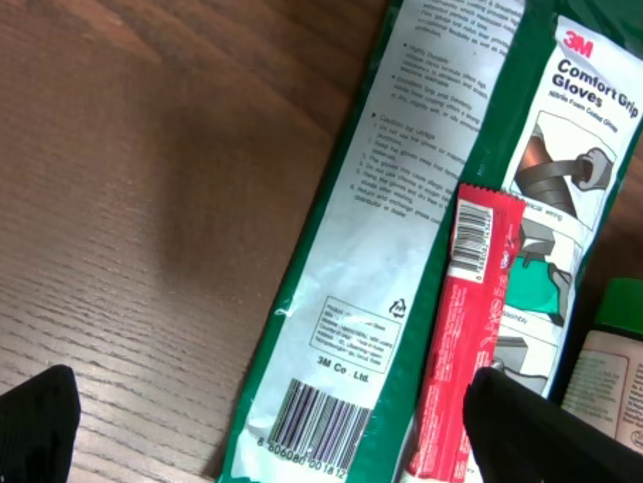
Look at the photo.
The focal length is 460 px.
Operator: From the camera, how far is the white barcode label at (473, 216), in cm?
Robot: ~19.5 cm
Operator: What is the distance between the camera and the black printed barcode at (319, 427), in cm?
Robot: ~19.1 cm
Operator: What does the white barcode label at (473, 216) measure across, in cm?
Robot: ~1.5 cm
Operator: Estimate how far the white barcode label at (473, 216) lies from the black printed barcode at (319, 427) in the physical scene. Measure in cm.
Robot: ~11.0 cm
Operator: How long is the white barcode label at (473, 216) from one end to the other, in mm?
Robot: ~31 mm
